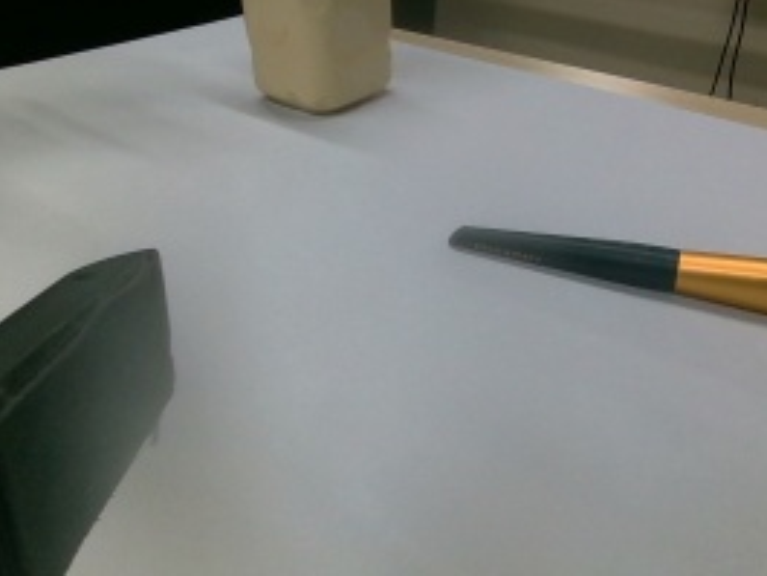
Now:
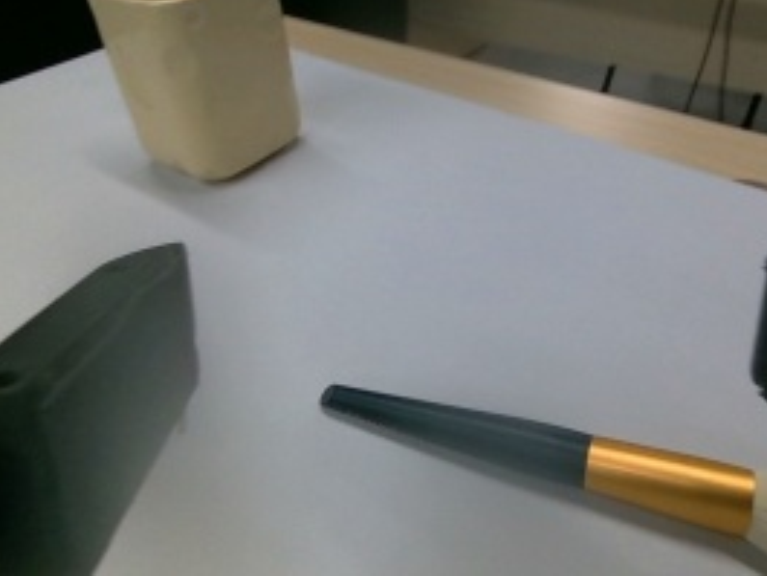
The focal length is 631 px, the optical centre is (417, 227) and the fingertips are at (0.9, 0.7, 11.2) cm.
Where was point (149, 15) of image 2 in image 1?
out of view
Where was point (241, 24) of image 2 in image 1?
out of view
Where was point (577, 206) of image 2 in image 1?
[635, 138]
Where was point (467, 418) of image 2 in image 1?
[574, 242]
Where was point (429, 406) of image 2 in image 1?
[542, 236]
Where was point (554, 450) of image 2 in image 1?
[649, 259]
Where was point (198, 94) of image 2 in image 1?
[323, 29]
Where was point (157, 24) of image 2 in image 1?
out of view
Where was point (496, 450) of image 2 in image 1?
[599, 263]
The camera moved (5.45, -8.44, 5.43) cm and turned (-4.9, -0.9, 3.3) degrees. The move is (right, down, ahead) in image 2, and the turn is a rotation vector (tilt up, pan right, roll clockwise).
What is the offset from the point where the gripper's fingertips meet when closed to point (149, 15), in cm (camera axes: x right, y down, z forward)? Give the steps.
Same point in image 1: out of view, so can't triangulate
Depth by eye ≈ 30.5 cm
Right of the camera ≈ -13.1 cm
Down from the camera ≈ -10.3 cm
From the fingertips = (right, down, depth) - fingertips = (-13.1, -10.3, 30.5) - (0.9, 0.7, 11.2) = (-14.0, -11.0, 19.3) cm
Between the fingers? no
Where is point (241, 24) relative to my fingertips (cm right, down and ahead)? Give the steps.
Same point in image 1: out of view, so can't triangulate
Depth by eye ≈ 33.3 cm
Right of the camera = (x - centre x) * depth / focal length = (241 - 417) * 33.3 / 631 = -9.3 cm
Down from the camera = (y - centre y) * depth / focal length = (24 - 227) * 33.3 / 631 = -10.7 cm
From the fingertips = (right, down, depth) - fingertips = (-9.3, -10.7, 33.3) - (0.9, 0.7, 11.2) = (-10.2, -11.4, 22.1) cm
Between the fingers? no
